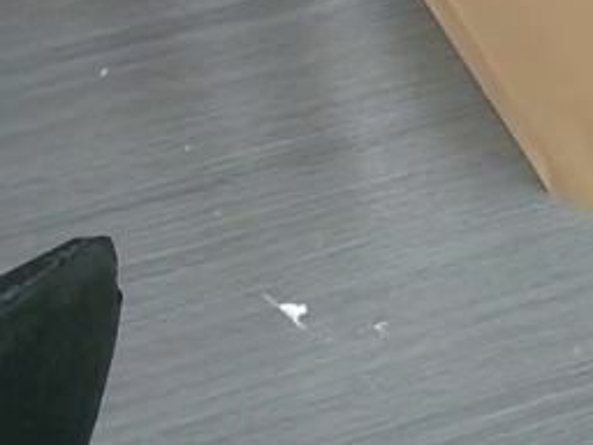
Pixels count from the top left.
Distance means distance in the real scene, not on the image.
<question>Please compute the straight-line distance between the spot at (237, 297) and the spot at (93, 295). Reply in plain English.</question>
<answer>The distance is about 294 millimetres.</answer>
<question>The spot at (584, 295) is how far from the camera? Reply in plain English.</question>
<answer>Maybe 445 millimetres.</answer>
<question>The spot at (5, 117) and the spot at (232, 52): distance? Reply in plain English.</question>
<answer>About 95 millimetres apart.</answer>
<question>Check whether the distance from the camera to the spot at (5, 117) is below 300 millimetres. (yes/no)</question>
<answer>no</answer>
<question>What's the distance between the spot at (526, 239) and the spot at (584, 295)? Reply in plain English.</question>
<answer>Looks like 38 millimetres.</answer>
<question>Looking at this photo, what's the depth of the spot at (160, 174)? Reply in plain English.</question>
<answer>It's 429 millimetres away.</answer>
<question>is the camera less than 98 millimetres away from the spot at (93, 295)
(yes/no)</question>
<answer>no</answer>
